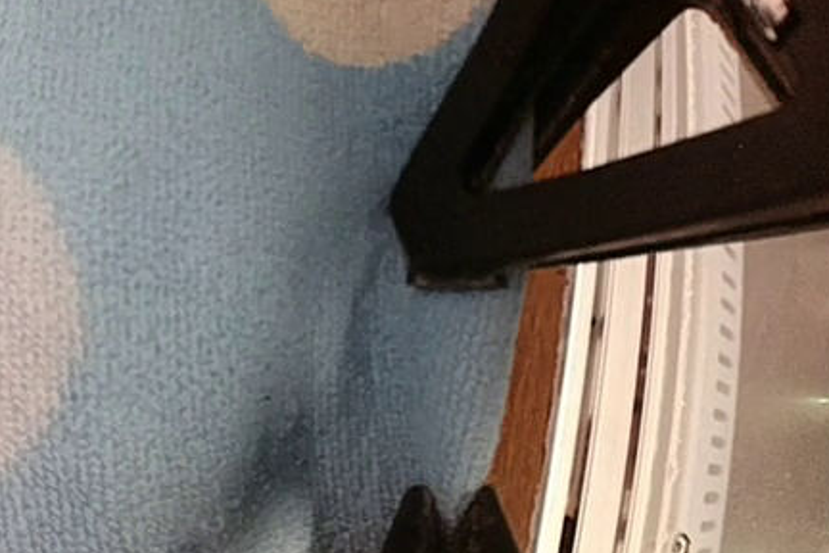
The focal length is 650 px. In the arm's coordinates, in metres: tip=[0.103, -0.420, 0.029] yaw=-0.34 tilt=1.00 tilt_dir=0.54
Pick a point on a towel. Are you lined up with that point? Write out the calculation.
Towel: pixel (139, 379)
Going straight down, the gripper lands at: (395, 504)
Gap right in the image ~ -0.047 m
Gap up in the image ~ 0.021 m
Image right, in the arm's axes = (cos(yaw), sin(yaw)) = (cos(-0.34), sin(-0.34)) = (0.943, -0.333)
Image up, in the arm's axes = (-sin(yaw), cos(yaw)) = (0.333, 0.943)
Move = gap right * image right + gap up * image up = -0.047 * (0.943, -0.333) + 0.021 * (0.333, 0.943) = (-0.037, 0.035) m
Goal = tip + move = (0.103, -0.420) + (-0.037, 0.035) = (0.066, -0.385) m
Length of the move = sqrt((-0.037)**2 + 0.035**2) = 0.051 m
Lined up (within 0.02 m)? 0.051 >= 0.02, so no
